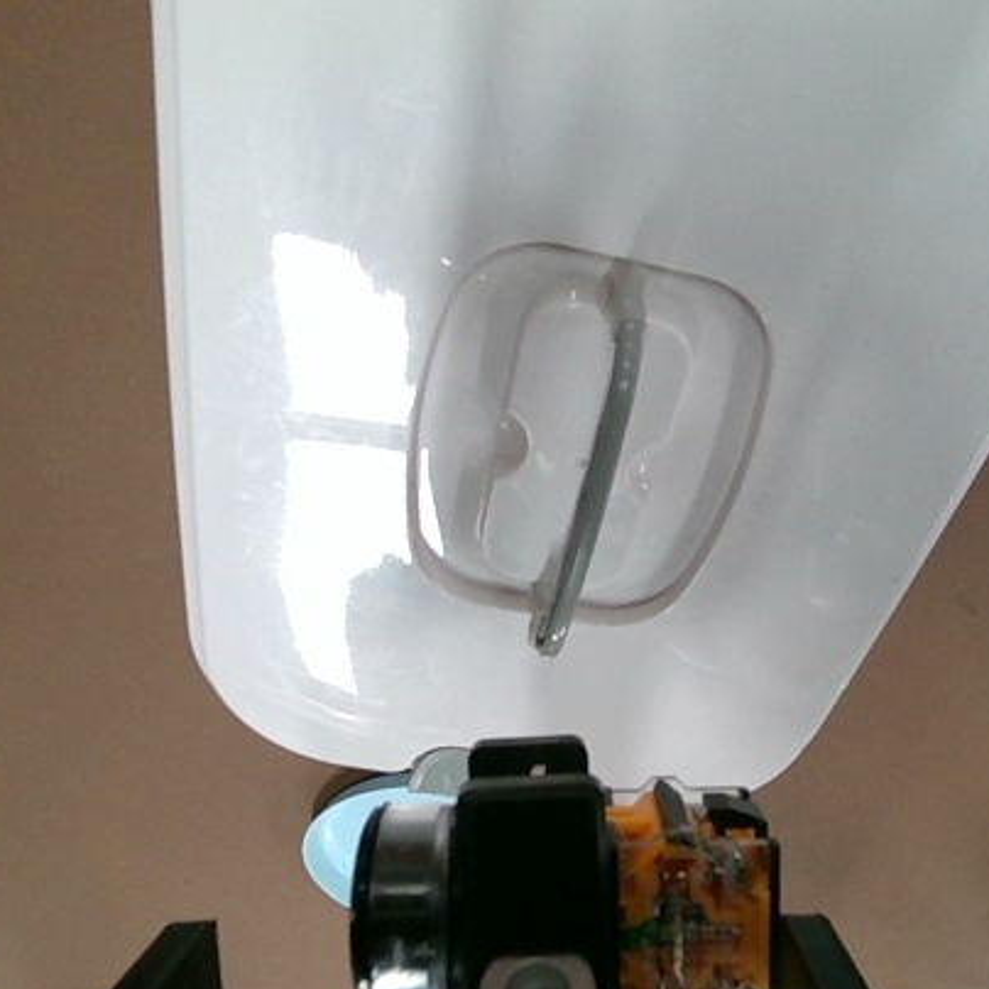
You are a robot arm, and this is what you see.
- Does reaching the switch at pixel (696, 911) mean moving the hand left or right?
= right
